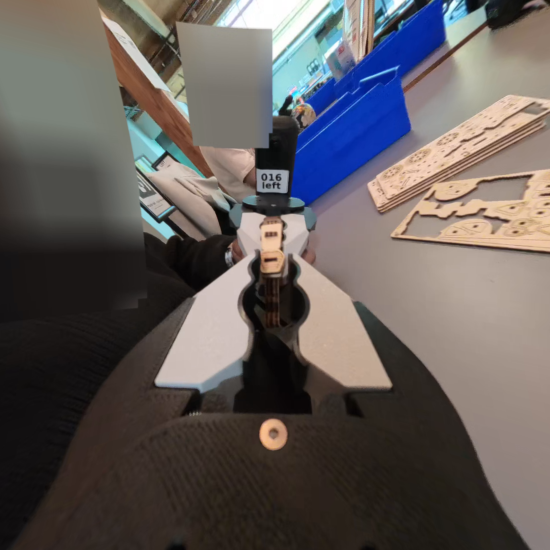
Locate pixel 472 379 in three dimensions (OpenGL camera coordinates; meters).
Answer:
(0.118, -0.062, -0.138)

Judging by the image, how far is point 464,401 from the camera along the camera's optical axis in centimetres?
13.4

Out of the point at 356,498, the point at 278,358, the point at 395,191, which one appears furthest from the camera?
the point at 395,191

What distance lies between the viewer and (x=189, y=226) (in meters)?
1.073

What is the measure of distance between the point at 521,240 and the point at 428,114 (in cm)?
38.5

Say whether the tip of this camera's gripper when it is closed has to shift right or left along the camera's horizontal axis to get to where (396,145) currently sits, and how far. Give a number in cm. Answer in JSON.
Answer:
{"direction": "right", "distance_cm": 22.3}

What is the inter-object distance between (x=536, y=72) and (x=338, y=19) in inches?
246.72

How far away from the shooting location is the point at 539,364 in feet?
0.407

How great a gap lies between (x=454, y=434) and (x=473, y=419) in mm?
107

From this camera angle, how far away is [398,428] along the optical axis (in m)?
0.055

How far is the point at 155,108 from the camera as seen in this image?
156.1 centimetres

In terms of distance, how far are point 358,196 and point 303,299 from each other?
1.137ft

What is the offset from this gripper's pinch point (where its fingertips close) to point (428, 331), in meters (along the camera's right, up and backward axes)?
(0.115, -0.056, -0.019)

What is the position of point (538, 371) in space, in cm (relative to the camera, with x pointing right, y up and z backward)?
(14.0, -5.1, -12.3)

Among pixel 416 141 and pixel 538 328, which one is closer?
pixel 538 328

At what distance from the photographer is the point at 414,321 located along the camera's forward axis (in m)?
0.184

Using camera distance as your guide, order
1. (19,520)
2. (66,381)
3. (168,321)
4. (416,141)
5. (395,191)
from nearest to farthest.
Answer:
(168,321)
(19,520)
(66,381)
(395,191)
(416,141)

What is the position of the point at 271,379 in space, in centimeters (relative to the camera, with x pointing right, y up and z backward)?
(-0.4, -10.6, -23.4)

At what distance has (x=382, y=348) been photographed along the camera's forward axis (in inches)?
2.93

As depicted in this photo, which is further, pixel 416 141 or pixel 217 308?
pixel 416 141

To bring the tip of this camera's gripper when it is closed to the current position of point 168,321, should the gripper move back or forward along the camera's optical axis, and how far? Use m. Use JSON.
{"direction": "back", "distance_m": 0.069}

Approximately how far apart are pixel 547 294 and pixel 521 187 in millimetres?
118

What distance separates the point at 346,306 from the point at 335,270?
21.0 centimetres

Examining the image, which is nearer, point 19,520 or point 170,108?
point 19,520

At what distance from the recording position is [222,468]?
0.147 ft

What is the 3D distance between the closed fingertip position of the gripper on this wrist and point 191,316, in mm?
80

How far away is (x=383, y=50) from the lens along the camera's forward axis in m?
0.678
